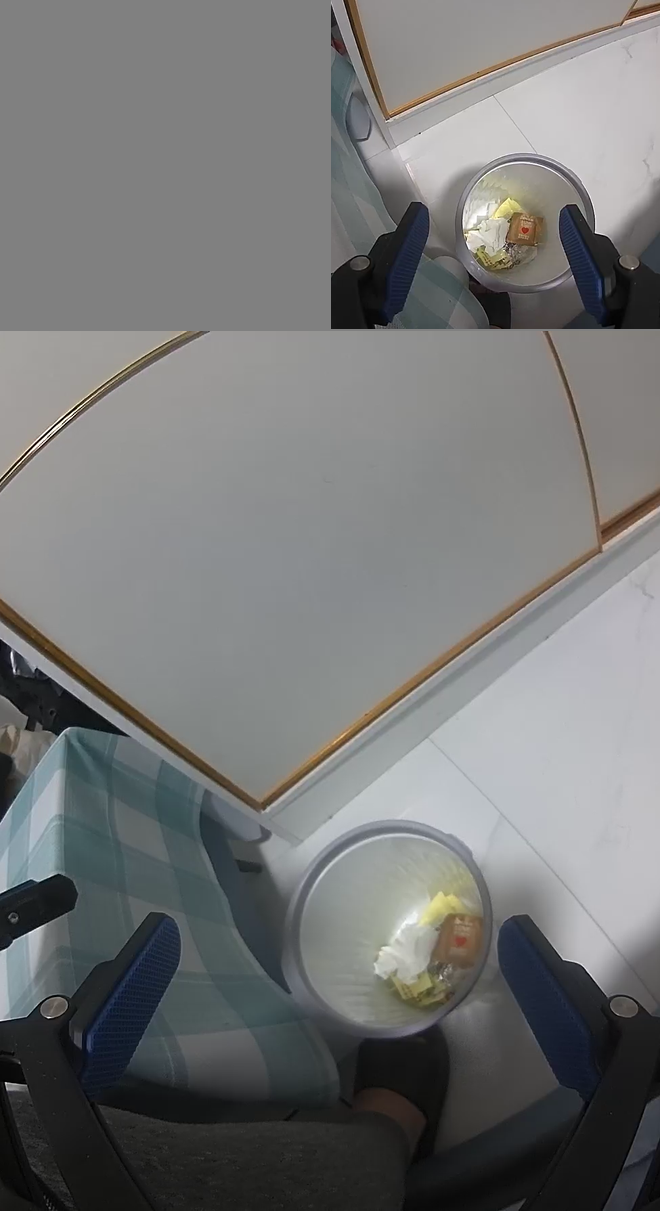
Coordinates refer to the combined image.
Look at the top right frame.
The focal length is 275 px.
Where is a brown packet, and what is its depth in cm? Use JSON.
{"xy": [526, 229], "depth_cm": 52.8}
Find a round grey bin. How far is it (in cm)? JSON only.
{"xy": [575, 190], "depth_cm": 40.1}
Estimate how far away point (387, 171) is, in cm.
59.9
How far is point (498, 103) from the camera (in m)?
0.713
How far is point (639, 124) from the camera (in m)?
0.758
